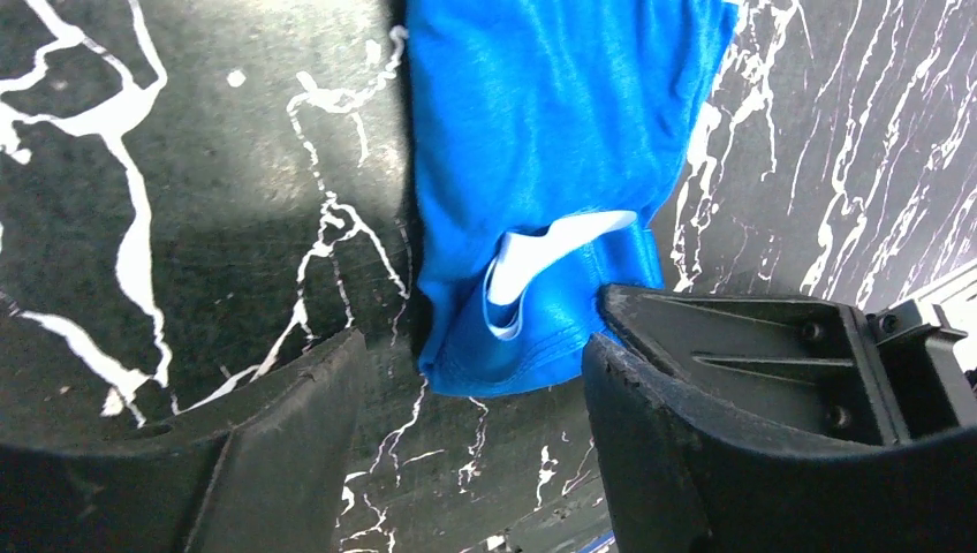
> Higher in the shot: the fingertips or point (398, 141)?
point (398, 141)
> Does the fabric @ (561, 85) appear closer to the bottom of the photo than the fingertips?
no
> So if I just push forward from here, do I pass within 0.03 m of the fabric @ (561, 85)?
no
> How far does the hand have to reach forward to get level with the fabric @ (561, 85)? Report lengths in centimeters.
4.7
